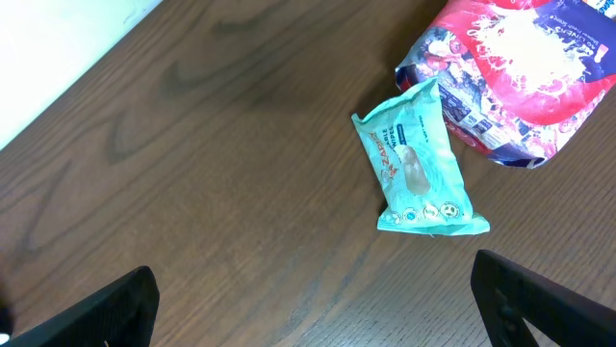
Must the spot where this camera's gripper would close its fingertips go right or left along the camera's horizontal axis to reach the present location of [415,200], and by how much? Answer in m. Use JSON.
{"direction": "right", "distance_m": 0.087}

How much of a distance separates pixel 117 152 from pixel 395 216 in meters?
0.280

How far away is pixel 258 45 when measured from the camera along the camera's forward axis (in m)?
0.319

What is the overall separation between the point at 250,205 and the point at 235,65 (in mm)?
144

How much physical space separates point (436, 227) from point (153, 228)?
26.0cm

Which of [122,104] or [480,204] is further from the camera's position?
[122,104]

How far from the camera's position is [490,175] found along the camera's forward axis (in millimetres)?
275

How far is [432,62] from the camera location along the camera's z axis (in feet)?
0.779

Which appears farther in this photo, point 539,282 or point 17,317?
point 17,317

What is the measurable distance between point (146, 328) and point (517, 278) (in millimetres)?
100

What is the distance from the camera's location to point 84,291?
30.4 cm

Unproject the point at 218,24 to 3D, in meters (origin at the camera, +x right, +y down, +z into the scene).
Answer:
(-0.091, -0.155, 0.328)

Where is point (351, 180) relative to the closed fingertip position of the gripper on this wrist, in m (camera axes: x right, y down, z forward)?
(0.043, -0.027, 0.194)

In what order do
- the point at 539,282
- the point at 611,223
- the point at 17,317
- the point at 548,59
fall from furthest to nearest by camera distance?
the point at 17,317 → the point at 611,223 → the point at 548,59 → the point at 539,282

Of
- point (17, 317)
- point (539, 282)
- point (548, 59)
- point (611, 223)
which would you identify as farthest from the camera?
point (17, 317)

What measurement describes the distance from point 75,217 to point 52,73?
0.147 meters

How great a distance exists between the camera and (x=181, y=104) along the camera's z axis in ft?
1.049

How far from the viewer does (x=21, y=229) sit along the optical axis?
0.320m

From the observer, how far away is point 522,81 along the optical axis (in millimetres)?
224

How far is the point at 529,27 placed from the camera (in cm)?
22.9

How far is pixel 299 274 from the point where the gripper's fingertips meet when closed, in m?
0.197

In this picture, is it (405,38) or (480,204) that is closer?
(480,204)

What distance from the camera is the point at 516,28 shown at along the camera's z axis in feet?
0.751

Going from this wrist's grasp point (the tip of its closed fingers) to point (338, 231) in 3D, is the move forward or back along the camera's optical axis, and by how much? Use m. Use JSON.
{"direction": "forward", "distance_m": 0.190}

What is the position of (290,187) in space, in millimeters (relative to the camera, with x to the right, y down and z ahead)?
(-14, 14, 295)

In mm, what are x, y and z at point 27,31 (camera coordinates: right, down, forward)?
(-239, -121, 267)

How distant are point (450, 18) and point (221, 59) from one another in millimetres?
215
